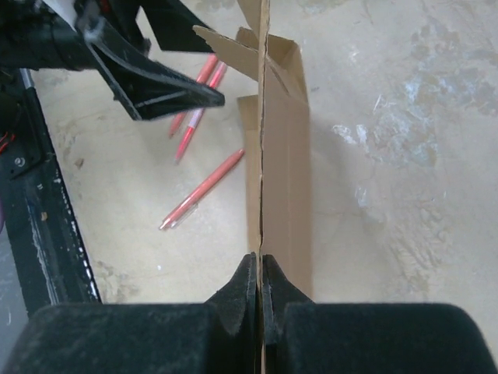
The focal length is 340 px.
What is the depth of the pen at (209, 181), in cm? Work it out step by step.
Real span: about 14.7 cm
Endpoints: (161, 229), (243, 148)
Span in pixels = sqrt((243 - 161)^2 + (229 - 148)^2) = 115 px
Depth = focal length * real span / span in pixels = 340 * 14.7 / 115 = 43.5 cm
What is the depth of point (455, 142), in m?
0.35
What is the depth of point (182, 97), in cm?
30.3
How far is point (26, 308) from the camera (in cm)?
46.7
